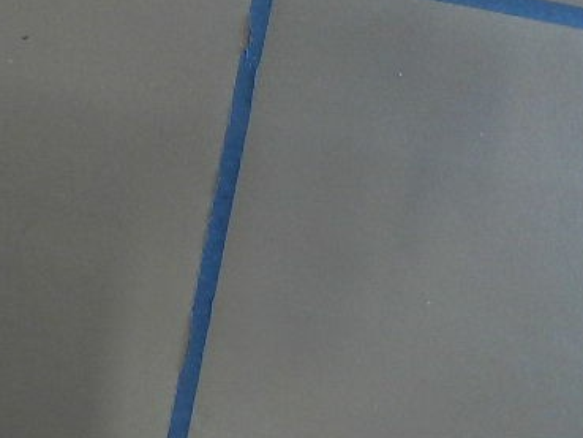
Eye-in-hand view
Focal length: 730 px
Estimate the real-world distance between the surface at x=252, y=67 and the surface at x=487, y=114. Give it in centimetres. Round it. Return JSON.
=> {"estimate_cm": 12}
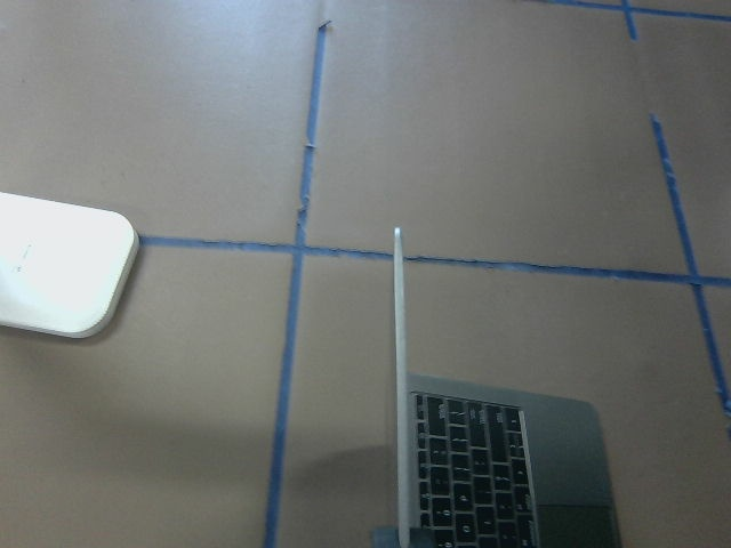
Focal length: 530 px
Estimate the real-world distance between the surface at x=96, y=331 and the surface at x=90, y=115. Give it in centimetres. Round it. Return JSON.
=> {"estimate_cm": 25}
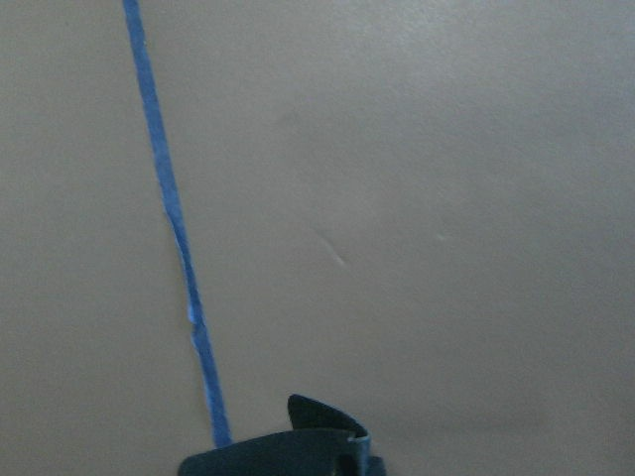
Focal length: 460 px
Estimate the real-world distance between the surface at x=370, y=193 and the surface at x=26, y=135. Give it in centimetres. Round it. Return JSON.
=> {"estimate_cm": 21}
